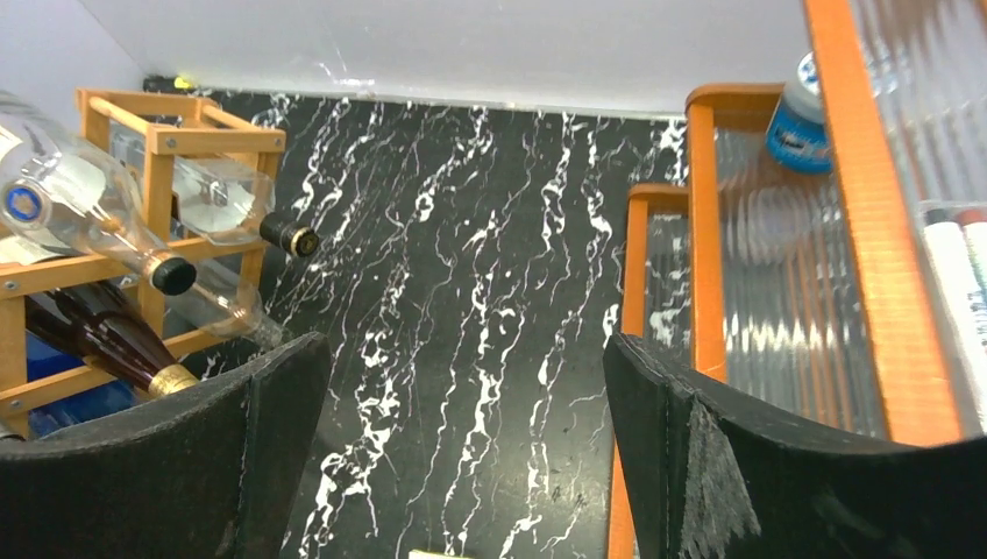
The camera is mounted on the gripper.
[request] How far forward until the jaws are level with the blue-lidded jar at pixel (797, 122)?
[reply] About 24.0 cm
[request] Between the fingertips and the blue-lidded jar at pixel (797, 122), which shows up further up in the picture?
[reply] The blue-lidded jar at pixel (797, 122)
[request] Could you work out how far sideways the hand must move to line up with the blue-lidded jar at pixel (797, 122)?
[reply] 23.3 cm to the right
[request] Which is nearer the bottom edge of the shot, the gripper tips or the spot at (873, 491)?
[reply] The spot at (873, 491)
